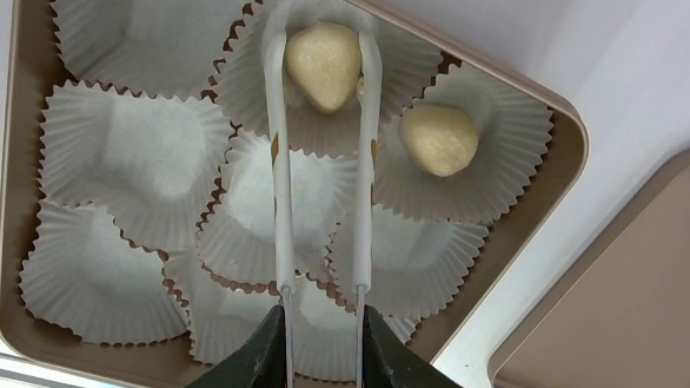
Which way the flat brown lid at (615, 307) moves to reach the tan box at (8, 201), left or right in the image: left.
In image terms, the vertical direction the tan box at (8, 201) must move to reach the flat brown lid at (615, 307) is down.
the flat brown lid at (615, 307) is the destination; in depth from the camera, the tan box at (8, 201) goes farther
